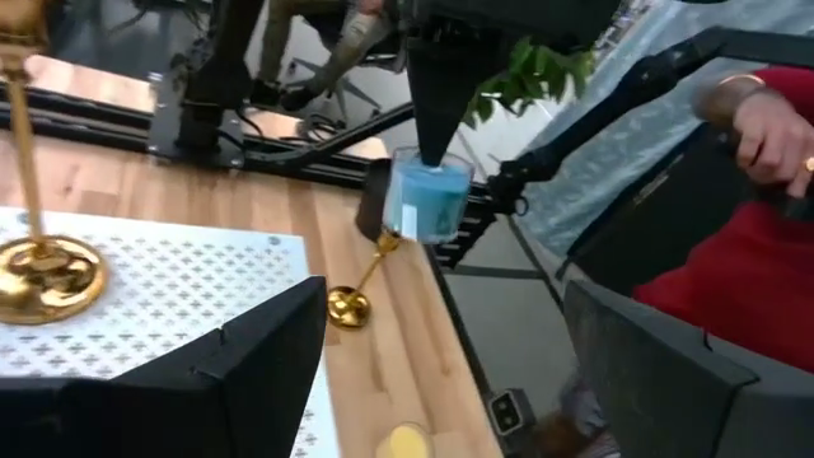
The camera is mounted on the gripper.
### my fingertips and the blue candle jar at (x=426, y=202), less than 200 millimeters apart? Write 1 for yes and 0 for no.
1

